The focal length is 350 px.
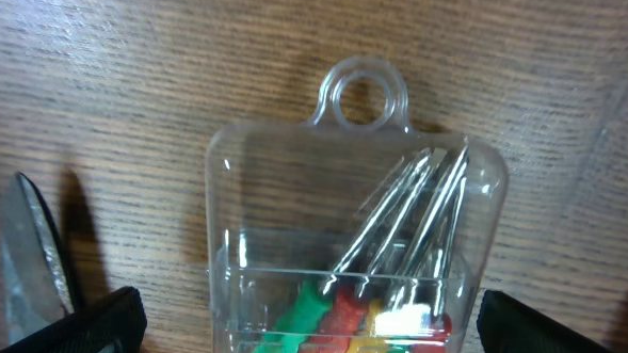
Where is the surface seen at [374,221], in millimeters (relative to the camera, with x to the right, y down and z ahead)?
(18, 13, 102)

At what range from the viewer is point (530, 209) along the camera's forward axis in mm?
104

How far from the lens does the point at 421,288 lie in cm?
10.1

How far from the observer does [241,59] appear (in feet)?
0.303

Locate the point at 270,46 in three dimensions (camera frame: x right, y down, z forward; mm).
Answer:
(-12, -34, 91)

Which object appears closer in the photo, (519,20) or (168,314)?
(519,20)

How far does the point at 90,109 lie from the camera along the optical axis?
97 millimetres

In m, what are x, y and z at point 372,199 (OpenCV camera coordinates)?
(0.017, 0.007, 0.102)

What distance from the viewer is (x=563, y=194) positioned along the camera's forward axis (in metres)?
0.102

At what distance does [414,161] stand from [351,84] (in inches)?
1.11

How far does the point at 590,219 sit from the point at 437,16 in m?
0.077

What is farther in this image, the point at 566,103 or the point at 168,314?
the point at 168,314

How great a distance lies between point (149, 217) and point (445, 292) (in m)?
0.094

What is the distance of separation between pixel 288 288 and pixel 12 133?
0.093 meters

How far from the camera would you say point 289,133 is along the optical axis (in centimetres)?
9.7

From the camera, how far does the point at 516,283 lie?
112mm

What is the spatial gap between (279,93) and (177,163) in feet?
0.121

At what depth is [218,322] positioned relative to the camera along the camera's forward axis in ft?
0.354

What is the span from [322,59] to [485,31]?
4.3 cm

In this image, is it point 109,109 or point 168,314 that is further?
point 168,314

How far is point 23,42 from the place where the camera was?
92mm
